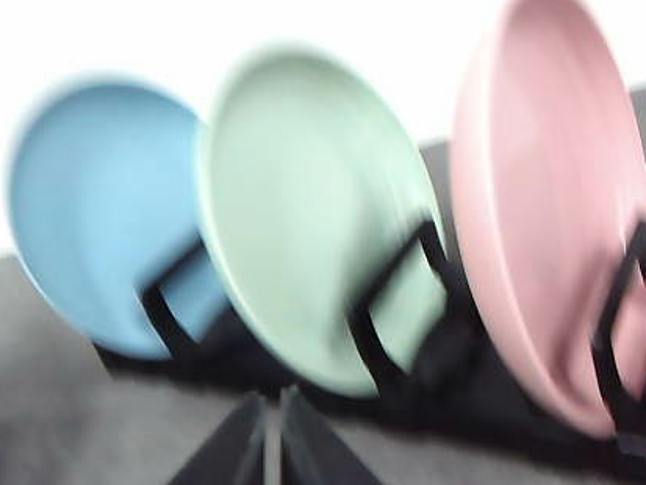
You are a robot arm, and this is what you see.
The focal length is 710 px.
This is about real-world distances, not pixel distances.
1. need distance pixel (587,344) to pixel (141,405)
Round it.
0.28 metres
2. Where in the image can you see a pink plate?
(546,193)
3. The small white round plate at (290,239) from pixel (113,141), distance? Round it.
no small white round plate visible
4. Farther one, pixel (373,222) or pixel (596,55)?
pixel (373,222)
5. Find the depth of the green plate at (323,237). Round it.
0.43 metres
